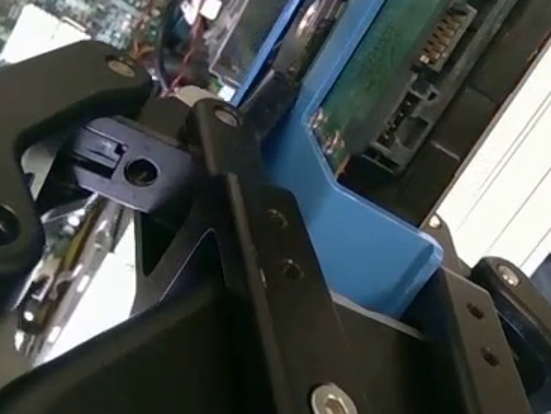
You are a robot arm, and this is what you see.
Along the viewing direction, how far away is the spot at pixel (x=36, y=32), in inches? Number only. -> 15.5
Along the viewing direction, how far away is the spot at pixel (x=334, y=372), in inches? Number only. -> 2.9
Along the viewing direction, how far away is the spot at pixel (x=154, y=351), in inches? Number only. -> 2.9
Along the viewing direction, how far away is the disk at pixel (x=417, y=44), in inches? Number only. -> 4.5
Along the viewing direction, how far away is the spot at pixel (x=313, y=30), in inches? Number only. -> 6.6
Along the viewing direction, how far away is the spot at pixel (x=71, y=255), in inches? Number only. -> 18.2
